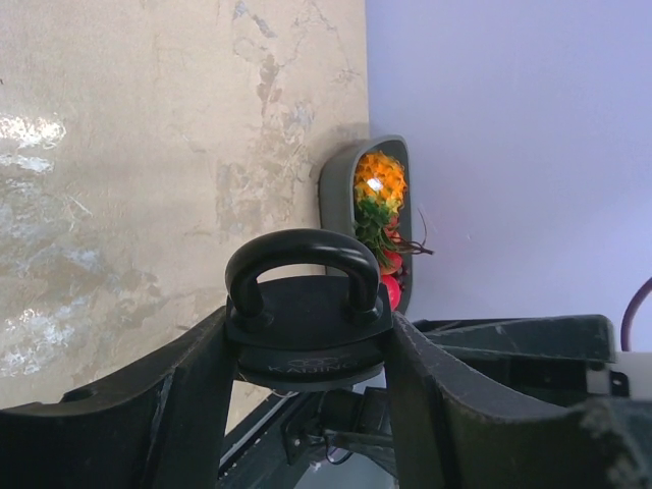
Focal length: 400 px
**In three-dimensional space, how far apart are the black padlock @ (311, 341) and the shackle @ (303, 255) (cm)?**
Approx. 3.2 cm

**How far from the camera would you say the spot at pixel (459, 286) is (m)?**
Approx. 0.772 m

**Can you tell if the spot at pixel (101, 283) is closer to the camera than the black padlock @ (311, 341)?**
Nope

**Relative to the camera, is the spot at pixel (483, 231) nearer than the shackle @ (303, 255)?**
Nope

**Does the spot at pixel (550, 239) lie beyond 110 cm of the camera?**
Nope

